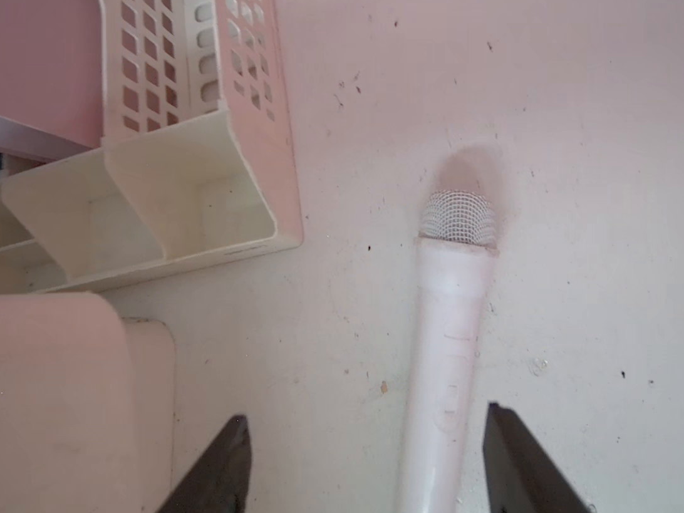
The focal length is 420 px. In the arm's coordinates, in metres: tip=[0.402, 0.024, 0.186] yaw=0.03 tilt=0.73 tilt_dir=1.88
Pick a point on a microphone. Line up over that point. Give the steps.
Microphone: at (446, 343)
Going straight down, the gripper lands at: (433, 361)
Gap right in the image: about 0.007 m
Gap up in the image: about 0.009 m
Image right, in the arm's axes = (cos(yaw), sin(yaw)) = (cos(0.03), sin(0.03)) = (1.000, 0.030)
Image up, in the arm's axes = (-sin(yaw), cos(yaw)) = (-0.030, 1.000)
Move = gap right * image right + gap up * image up = 0.007 * (1.000, 0.030) + 0.009 * (-0.030, 1.000) = (0.007, 0.009) m
New position = tip + move = (0.402, 0.024) + (0.007, 0.009) = (0.409, 0.033) m
Distance to move = sqrt(0.007^2 + 0.009^2) = 0.011 m
Lined up to begin with (within 0.02 m)? 0.011 < 0.02, so yes
